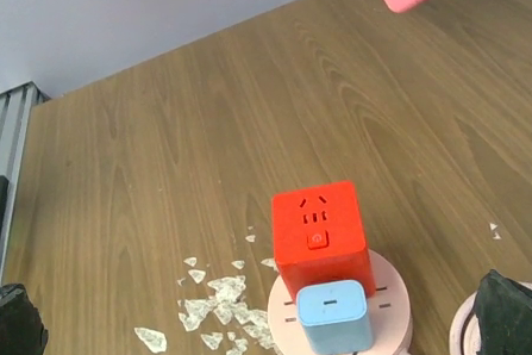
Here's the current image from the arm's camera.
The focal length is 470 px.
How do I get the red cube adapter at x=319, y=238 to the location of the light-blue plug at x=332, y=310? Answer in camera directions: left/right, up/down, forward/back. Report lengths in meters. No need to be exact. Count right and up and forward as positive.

[0.01, -0.04, -0.02]

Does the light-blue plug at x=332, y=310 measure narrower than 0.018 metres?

No

